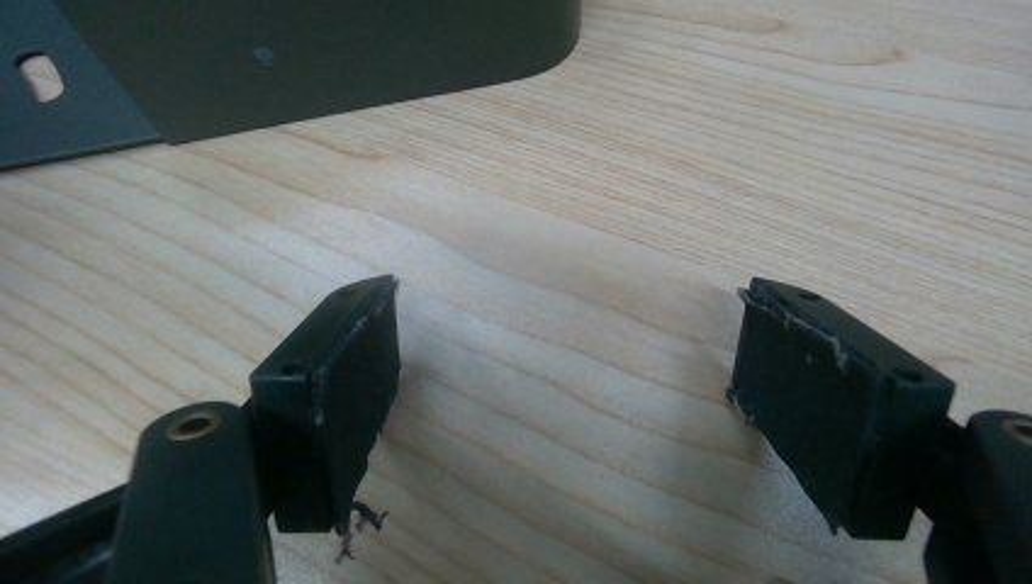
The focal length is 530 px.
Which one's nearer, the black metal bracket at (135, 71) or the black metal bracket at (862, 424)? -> the black metal bracket at (862, 424)
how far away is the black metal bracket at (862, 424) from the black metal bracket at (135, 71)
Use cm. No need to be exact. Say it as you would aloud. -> sixteen centimetres
